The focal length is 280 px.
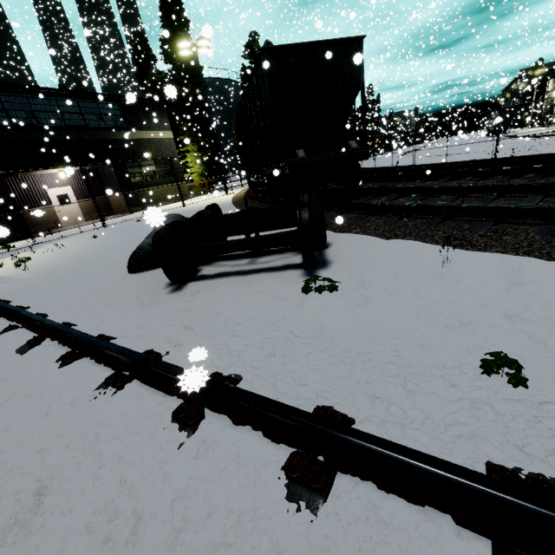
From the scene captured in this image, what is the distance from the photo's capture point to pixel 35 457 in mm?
1703

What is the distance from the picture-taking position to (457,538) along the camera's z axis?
1039mm

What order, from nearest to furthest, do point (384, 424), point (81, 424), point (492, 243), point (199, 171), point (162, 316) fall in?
point (384, 424) → point (81, 424) → point (162, 316) → point (492, 243) → point (199, 171)

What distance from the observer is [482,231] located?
4.19 m

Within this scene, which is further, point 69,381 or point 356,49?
point 356,49

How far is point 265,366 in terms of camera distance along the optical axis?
215 cm

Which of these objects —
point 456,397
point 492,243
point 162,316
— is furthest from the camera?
point 492,243

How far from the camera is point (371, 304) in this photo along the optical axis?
294 cm

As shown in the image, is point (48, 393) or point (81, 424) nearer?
point (81, 424)

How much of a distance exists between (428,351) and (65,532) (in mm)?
2410

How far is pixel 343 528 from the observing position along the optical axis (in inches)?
44.3

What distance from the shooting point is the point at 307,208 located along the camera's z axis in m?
3.82

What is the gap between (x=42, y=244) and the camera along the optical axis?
12258 millimetres

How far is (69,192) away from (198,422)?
23083mm

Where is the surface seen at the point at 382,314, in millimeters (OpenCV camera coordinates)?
(1040, 364, 2738)

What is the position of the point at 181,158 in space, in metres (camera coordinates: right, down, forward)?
(-11.45, -14.25, 33.16)

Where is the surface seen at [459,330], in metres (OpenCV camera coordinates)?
(1.52, 0.45, 2.33)

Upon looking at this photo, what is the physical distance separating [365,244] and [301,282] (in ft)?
5.71

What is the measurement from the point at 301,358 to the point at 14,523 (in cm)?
181

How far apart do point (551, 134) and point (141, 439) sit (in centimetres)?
3601

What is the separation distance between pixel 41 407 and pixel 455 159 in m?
20.4

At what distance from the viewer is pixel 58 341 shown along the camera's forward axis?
301cm

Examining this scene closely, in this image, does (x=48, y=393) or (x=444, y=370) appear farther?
(x=48, y=393)
